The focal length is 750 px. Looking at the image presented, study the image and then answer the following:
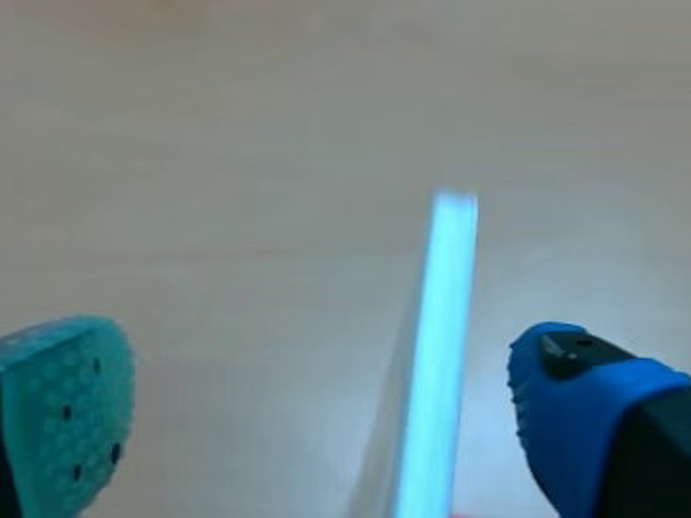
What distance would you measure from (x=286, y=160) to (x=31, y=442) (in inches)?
6.61

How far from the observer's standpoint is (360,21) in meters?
0.306

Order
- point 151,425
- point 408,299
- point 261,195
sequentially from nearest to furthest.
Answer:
point 151,425
point 408,299
point 261,195

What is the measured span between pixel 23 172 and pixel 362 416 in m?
0.141

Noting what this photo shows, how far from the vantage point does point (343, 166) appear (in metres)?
0.262

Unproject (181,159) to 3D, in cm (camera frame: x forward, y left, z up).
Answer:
(26.2, 5.5, 3.3)

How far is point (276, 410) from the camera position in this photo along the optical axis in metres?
0.209

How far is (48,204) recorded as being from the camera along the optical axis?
249 mm

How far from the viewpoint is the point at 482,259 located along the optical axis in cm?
23.9

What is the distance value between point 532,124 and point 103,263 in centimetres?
15.7

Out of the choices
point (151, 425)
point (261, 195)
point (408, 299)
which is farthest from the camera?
point (261, 195)

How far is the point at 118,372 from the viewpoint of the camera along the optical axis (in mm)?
130

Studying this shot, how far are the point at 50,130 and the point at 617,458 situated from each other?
0.755 ft

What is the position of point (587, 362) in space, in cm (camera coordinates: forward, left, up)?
(10.6, -3.5, -1.5)

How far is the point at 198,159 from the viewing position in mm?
262

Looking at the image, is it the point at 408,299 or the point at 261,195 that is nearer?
the point at 408,299

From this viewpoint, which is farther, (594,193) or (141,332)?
(594,193)

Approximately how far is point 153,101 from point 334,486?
0.156 m

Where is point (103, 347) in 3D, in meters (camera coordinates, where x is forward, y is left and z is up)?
(0.125, 0.040, -0.015)

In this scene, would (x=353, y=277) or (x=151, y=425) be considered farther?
(x=353, y=277)

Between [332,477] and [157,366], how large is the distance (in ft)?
0.199

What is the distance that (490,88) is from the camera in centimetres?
28.6

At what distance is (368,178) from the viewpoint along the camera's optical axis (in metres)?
0.259
